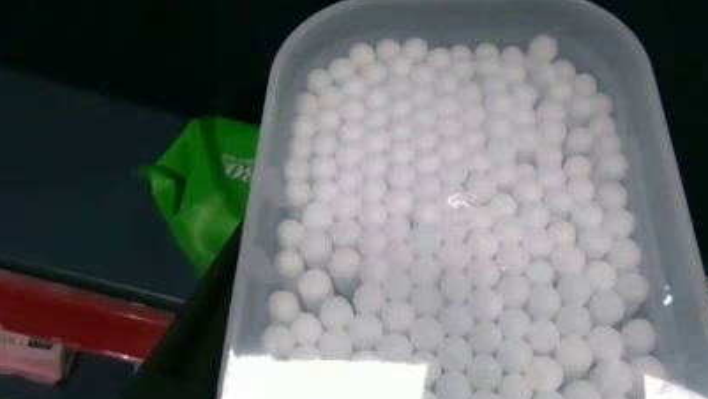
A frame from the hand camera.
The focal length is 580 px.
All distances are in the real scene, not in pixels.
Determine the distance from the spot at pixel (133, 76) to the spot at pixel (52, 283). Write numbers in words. sixteen centimetres
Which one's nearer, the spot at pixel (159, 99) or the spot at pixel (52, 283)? the spot at pixel (52, 283)
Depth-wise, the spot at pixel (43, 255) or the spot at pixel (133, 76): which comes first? the spot at pixel (43, 255)
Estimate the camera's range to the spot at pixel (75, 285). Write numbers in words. thirty-four centimetres
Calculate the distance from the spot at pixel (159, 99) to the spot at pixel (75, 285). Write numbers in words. fifteen centimetres
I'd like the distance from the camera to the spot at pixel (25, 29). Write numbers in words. forty-four centimetres
